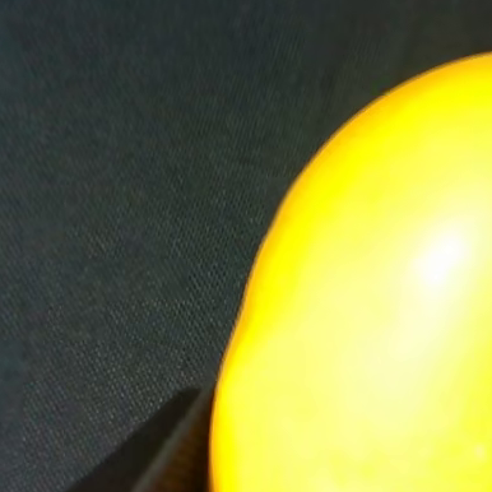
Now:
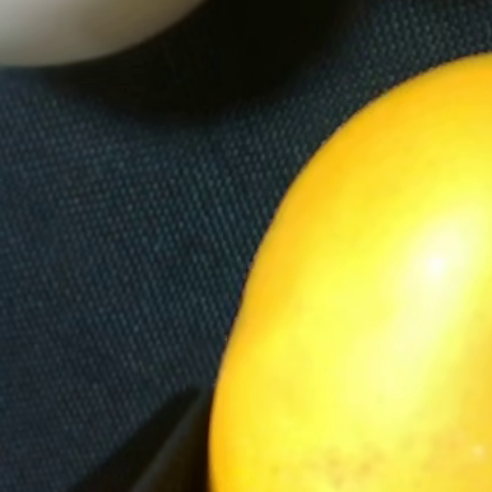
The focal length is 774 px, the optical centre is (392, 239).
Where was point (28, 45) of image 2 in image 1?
out of view
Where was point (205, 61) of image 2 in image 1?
out of view
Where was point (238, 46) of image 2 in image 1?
out of view
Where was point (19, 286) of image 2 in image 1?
out of view
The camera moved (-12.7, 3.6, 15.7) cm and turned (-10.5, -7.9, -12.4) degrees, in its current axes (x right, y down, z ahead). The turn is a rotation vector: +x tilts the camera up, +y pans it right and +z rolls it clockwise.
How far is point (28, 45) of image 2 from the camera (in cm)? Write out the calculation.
Same point in image 1: out of view, so can't triangulate
Depth: about 11.6 cm
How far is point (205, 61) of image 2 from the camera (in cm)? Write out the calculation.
Same point in image 1: out of view, so can't triangulate
Depth: about 15.6 cm
